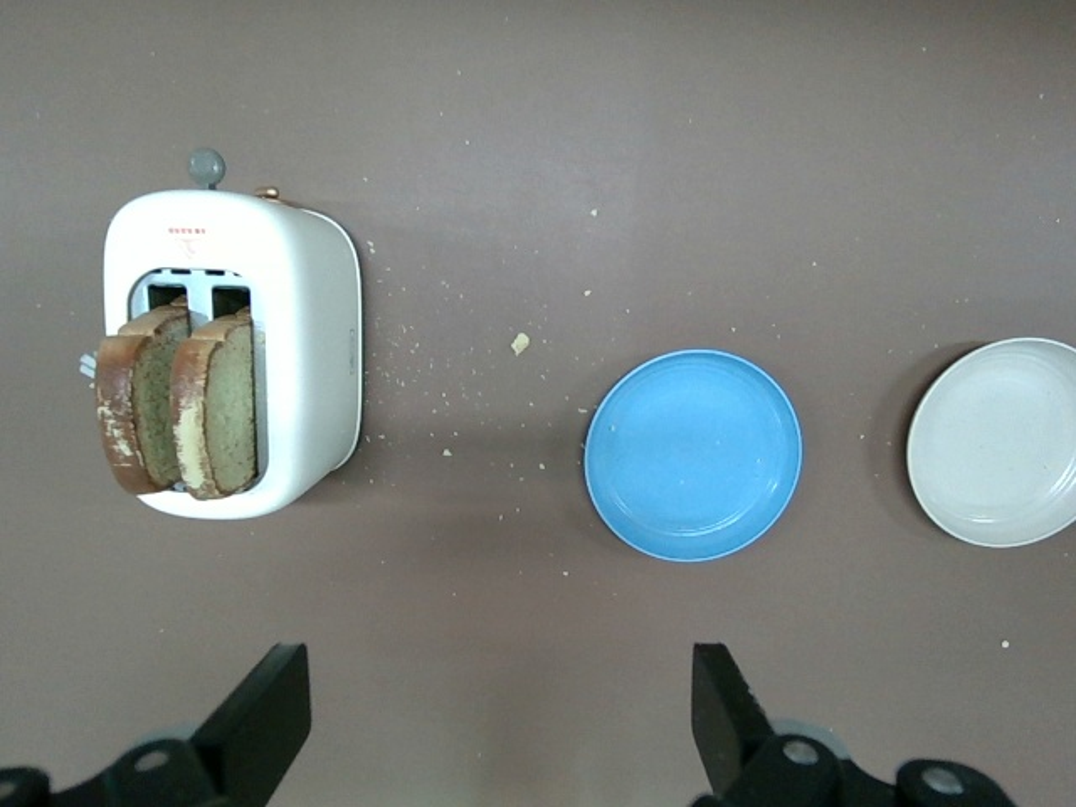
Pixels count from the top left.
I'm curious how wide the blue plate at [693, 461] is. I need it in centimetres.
19.8 cm

